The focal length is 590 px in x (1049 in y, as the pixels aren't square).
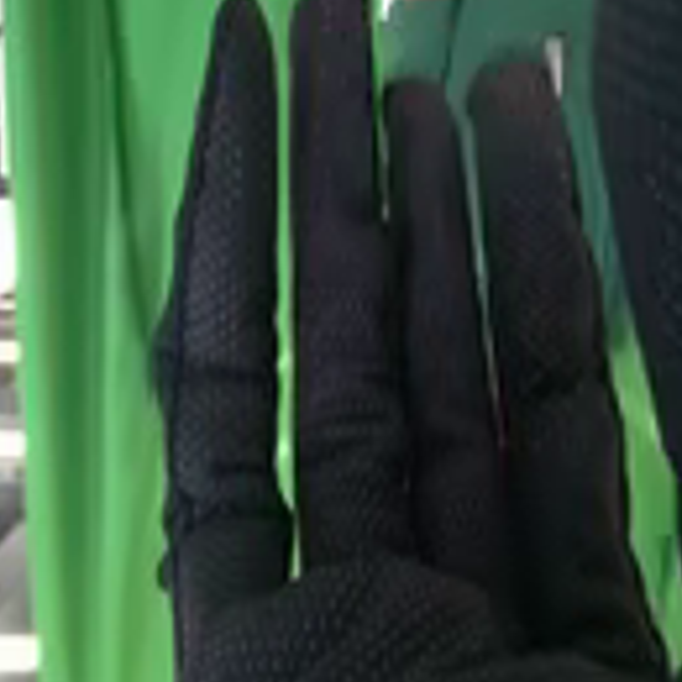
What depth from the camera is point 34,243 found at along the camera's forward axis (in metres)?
1.345

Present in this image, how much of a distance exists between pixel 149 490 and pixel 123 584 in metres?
0.133

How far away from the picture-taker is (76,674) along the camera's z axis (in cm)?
140.0

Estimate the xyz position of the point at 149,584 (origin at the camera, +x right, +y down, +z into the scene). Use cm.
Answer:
(-42.7, 31.0, 138.4)

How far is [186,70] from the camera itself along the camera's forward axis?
135.6 centimetres

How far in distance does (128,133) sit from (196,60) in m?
0.185

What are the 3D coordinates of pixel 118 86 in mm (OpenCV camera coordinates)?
(-492, -319, 1392)

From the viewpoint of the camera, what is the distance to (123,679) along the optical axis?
1.378 m

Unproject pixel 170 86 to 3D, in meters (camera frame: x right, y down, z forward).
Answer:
(-0.372, -0.316, 1.368)

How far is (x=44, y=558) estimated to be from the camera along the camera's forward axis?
138.4 centimetres

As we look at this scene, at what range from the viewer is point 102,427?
1.439 m

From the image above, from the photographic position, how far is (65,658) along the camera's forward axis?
139.3 centimetres

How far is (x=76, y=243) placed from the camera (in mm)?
1395

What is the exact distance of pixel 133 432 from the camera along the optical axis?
1.407m
